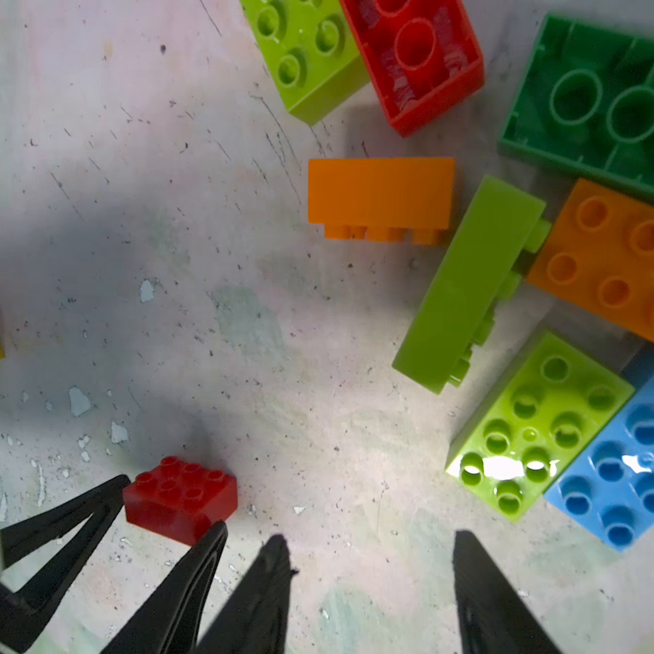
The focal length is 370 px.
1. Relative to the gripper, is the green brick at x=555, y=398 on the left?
nope
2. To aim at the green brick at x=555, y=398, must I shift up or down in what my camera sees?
For pointing at the green brick at x=555, y=398, the required shift in the wrist image is up.
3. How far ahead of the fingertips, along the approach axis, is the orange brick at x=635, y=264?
The gripper's remaining advance to be level with the orange brick at x=635, y=264 is 0.044 meters.
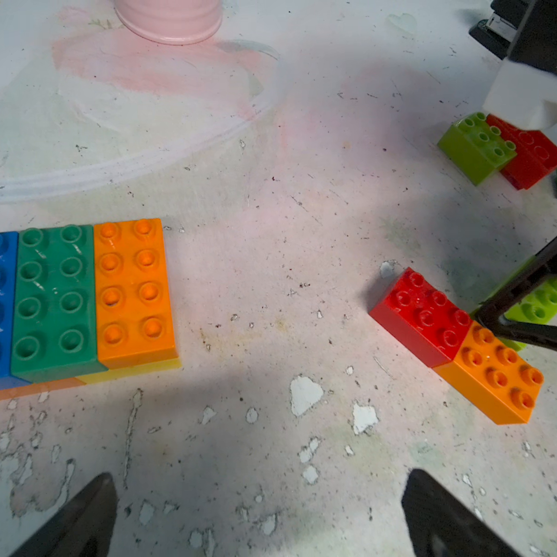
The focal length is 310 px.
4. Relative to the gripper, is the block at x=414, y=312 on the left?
nope
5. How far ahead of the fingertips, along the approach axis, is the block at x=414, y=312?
The gripper's remaining advance to be level with the block at x=414, y=312 is 0.093 meters.
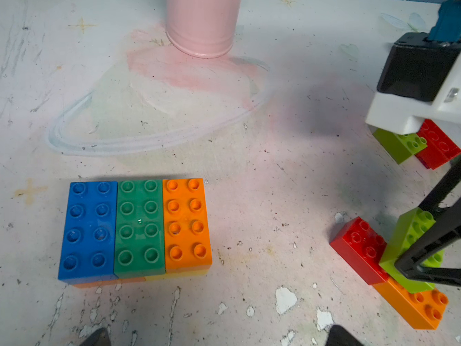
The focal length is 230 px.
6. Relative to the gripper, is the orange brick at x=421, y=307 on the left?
nope
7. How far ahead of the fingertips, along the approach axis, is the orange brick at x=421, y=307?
The gripper's remaining advance to be level with the orange brick at x=421, y=307 is 0.071 meters.
